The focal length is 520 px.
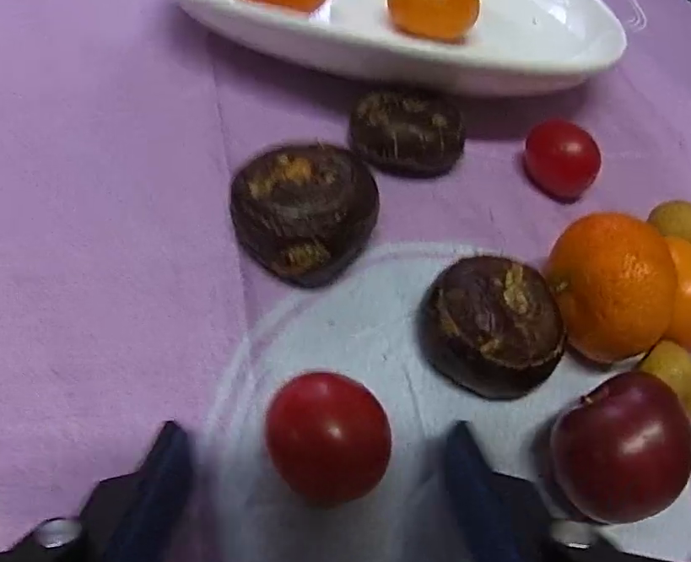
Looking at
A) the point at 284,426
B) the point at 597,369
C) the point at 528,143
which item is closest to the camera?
the point at 284,426

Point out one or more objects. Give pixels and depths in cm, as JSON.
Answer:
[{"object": "red tomato", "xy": [328, 439], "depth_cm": 10.5}]

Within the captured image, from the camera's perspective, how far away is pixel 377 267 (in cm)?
16.0

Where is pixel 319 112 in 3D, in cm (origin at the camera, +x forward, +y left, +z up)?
(19.8, 1.0, 6.7)

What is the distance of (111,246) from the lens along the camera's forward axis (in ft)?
0.491

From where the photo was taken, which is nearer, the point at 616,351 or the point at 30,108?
the point at 616,351

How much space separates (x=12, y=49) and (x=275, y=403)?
0.235m

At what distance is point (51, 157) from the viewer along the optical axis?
6.61 inches

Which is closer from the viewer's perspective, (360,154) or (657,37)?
(360,154)

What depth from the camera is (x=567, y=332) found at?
143 millimetres

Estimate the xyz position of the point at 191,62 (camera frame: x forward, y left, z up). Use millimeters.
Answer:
(210, 67, 98)

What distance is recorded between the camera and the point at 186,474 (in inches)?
4.23

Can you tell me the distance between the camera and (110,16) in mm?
230

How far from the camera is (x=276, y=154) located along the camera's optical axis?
152 mm

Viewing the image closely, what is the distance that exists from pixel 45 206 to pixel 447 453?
5.82 inches

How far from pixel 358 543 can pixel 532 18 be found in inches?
11.83

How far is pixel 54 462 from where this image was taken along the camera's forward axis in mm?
111

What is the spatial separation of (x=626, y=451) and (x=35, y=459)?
0.145 m
